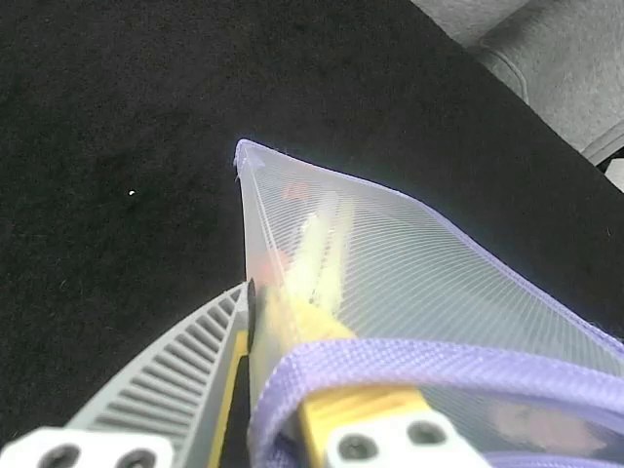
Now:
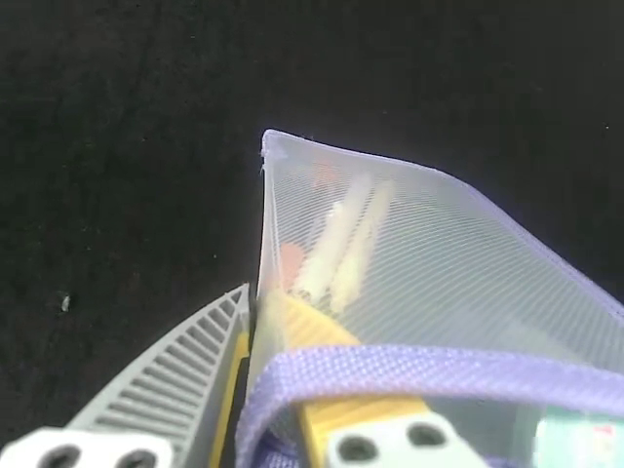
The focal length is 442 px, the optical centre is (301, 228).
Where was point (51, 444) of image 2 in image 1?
on the gripper
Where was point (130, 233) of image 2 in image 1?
hidden
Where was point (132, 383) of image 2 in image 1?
on the gripper
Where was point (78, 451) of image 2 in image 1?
on the gripper
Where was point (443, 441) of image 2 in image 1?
on the gripper
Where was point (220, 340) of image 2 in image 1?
on the gripper
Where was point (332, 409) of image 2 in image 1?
moved
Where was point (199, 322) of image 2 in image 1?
on the gripper
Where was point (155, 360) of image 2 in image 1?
on the gripper
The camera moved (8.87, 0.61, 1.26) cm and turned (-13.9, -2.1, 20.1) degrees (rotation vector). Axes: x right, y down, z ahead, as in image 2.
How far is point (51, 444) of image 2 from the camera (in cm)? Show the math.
Same point in image 1: it moves with the camera, so can't triangulate
Depth by eye ≈ 6.8 cm
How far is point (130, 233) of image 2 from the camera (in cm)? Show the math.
Same point in image 1: hidden, so can't triangulate
Depth by eye ≈ 24.9 cm
